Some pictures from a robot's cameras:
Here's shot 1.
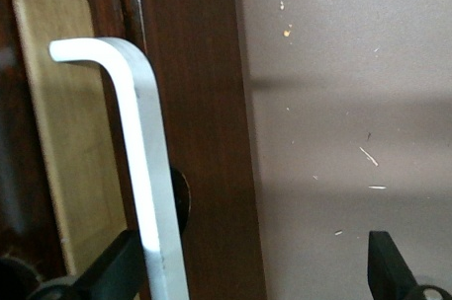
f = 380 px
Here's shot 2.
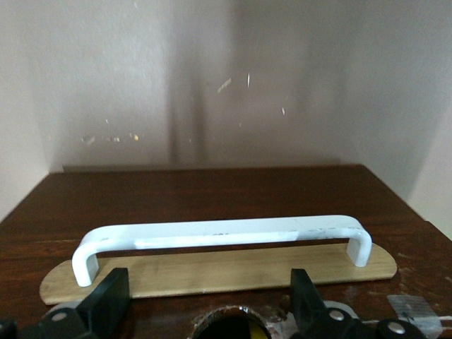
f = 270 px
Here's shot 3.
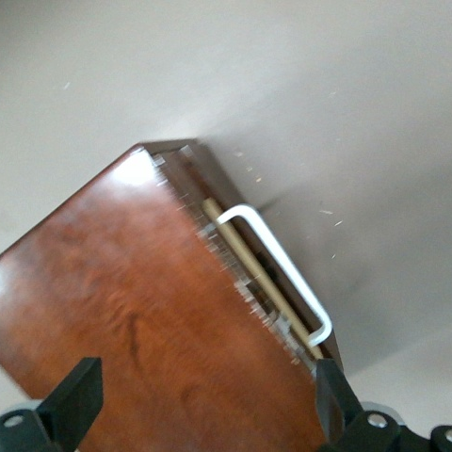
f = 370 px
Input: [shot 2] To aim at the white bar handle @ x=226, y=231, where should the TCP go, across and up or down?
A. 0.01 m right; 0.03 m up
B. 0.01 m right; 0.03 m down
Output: A. 0.01 m right; 0.03 m up
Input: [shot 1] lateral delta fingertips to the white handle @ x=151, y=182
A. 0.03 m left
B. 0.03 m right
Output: A. 0.03 m left
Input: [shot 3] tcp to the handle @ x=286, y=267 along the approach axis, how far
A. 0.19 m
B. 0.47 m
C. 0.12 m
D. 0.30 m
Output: A. 0.19 m
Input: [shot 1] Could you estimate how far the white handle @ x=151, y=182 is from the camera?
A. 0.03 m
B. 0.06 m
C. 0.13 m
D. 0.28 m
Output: C. 0.13 m
